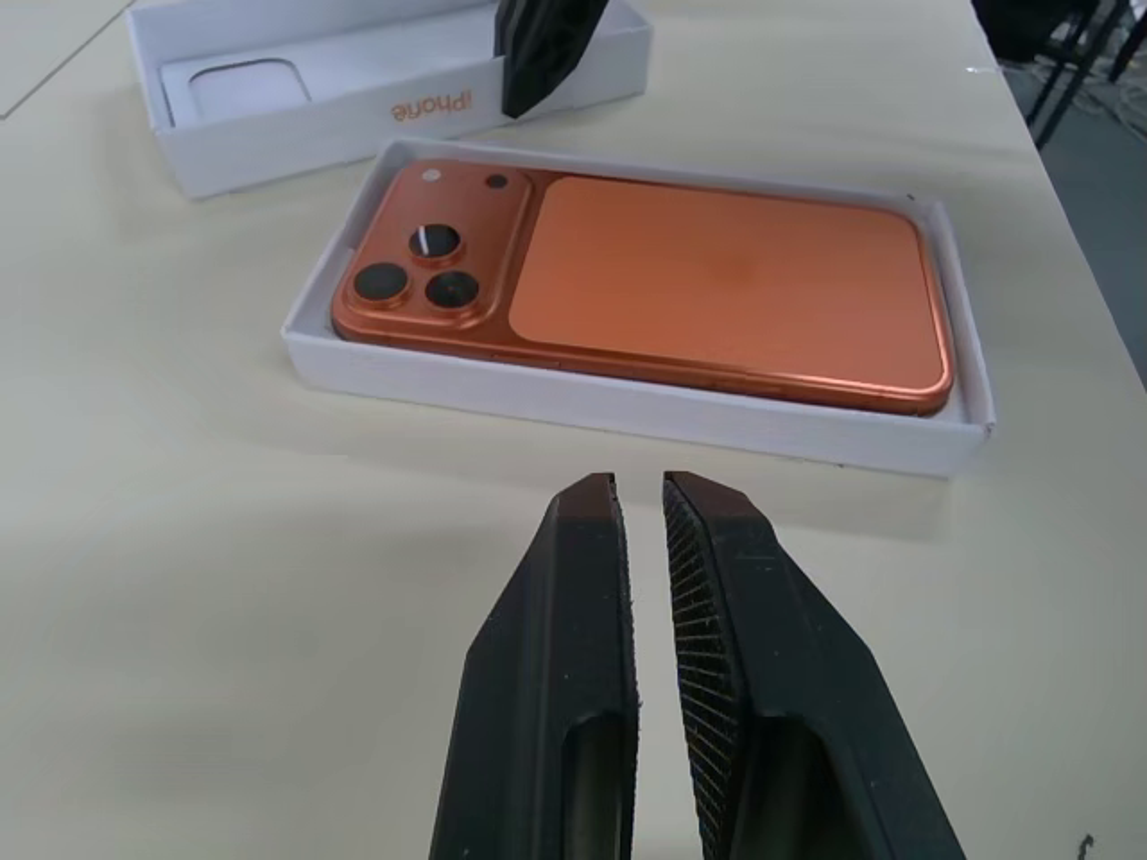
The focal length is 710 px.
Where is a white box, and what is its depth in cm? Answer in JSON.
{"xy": [898, 443], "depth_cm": 17.3}
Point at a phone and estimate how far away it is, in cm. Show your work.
Location: (520, 242)
Edges: (361, 245), (944, 318)
Apparent span = sqrt((944 - 361)^2 + (318 - 245)^2) = 588 px
Actual span: about 15.7 cm
Depth = focal length * actual span / apparent span = 710 * 15.7 / 588 = 19.0 cm
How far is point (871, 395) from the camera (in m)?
0.17
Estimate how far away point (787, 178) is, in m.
0.25
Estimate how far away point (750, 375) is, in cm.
17.0
